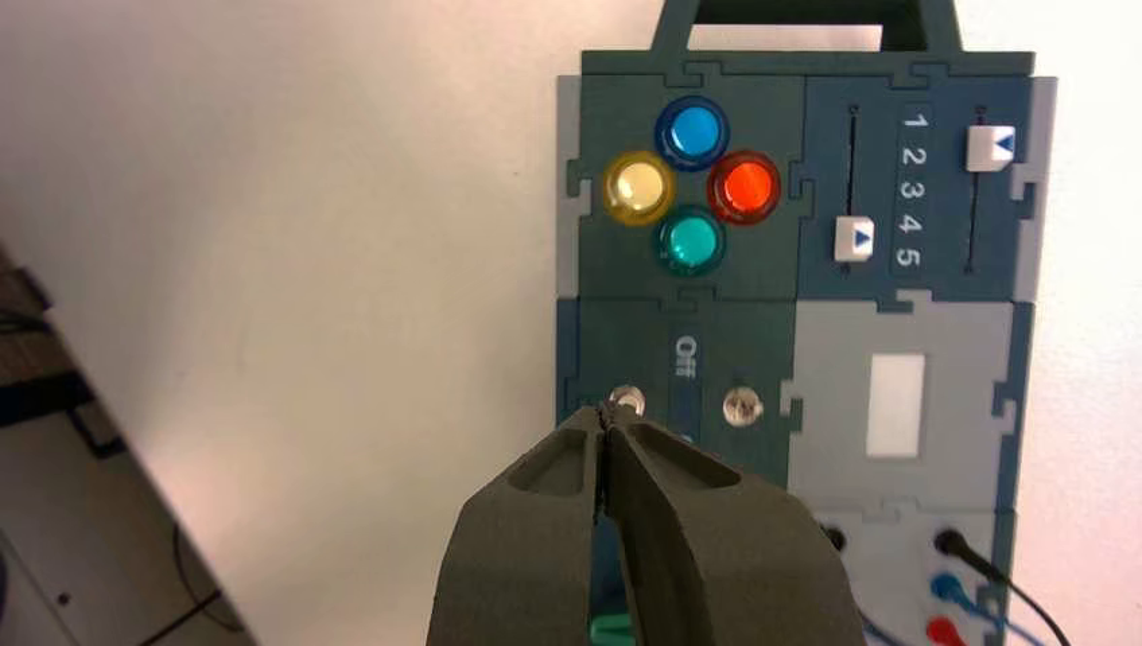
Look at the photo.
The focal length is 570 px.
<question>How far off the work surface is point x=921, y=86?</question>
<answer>Its height is 8.7 centimeters.</answer>
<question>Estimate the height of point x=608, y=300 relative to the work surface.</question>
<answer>Its height is 8.7 centimeters.</answer>
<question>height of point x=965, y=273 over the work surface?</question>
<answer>It's 8.8 centimeters up.</answer>
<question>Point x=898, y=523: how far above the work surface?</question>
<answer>It's 8.8 centimeters up.</answer>
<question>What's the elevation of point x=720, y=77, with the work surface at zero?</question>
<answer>It's 8.8 centimeters up.</answer>
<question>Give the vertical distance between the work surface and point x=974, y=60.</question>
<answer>Its height is 8.7 centimeters.</answer>
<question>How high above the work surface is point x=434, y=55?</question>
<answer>Its height is 0.0 centimeters.</answer>
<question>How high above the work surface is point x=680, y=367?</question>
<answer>Its height is 8.8 centimeters.</answer>
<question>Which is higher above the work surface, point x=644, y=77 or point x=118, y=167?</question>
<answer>Point x=644, y=77 is higher.</answer>
